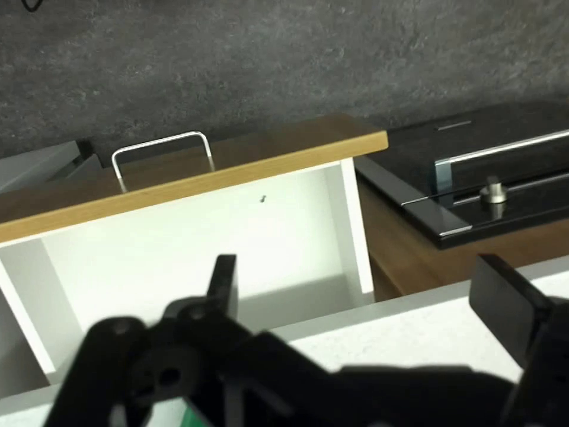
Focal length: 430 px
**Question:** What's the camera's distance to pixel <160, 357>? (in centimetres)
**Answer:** 11.0

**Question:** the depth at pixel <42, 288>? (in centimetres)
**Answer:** 50.3

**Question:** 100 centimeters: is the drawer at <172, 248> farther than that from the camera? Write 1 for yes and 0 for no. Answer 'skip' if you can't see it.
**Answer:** 0

